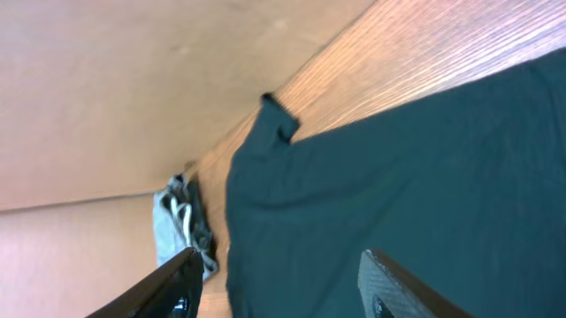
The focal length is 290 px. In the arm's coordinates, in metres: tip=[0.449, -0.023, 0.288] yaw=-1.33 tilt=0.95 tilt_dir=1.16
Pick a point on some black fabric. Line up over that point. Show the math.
Black fabric: pixel (429, 184)
Where the gripper would land: (499, 209)
Gap right in the picture ≈ -0.069 m
Gap up in the picture ≈ 0.026 m
Picture right, in the arm's axes = (cos(yaw), sin(yaw)) = (cos(-1.33), sin(-1.33)) = (0.238, -0.971)
Picture up, in the arm's axes = (-sin(yaw), cos(yaw)) = (0.971, 0.238)
Move = gap right · picture right + gap up · picture up = -0.069 · (0.238, -0.971) + 0.026 · (0.971, 0.238) = (0.009, 0.073) m
New position = tip + move = (0.449, -0.023) + (0.009, 0.073) = (0.458, 0.050) m
Distance to move = √(0.009² + 0.073²) = 0.074 m
Already lined up (within 0.02 m)? 0.074 ≥ 0.02, so no
